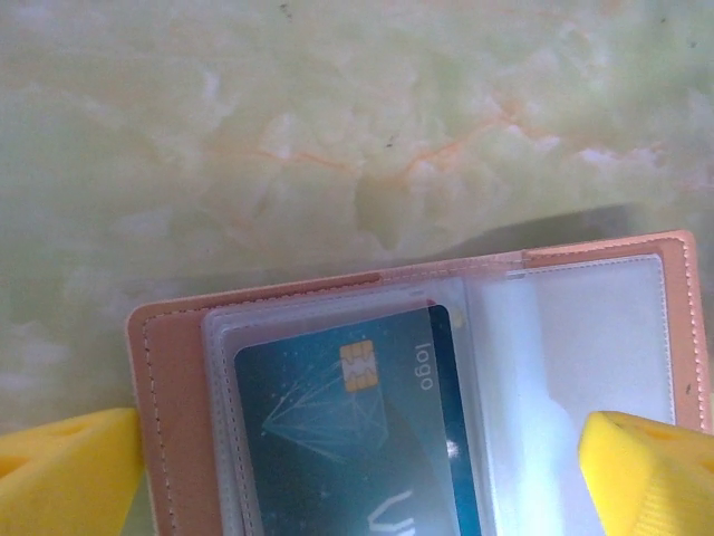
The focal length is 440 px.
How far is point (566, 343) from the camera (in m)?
0.120
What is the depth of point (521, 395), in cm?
11.7
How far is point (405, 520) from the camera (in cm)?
10.6
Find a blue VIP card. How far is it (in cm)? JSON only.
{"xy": [355, 429], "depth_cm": 10.2}
